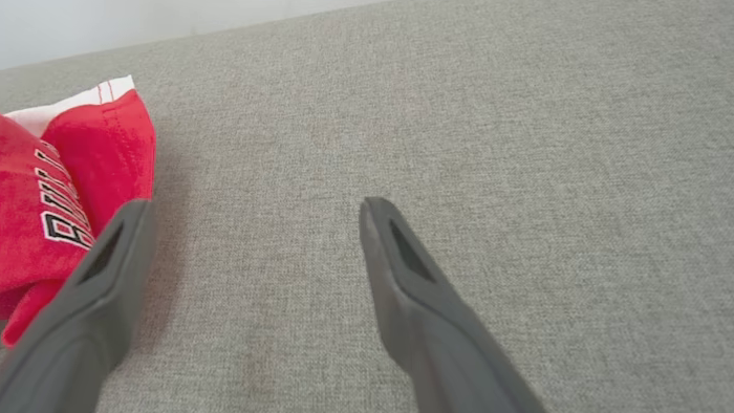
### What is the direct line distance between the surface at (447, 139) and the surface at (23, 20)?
Just about 20.1 inches.

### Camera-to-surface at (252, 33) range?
13.5 inches from the camera.

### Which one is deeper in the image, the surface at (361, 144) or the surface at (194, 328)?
The surface at (361, 144), by depth.

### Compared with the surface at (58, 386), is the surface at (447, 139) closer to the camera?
no

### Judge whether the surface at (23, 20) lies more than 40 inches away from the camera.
no

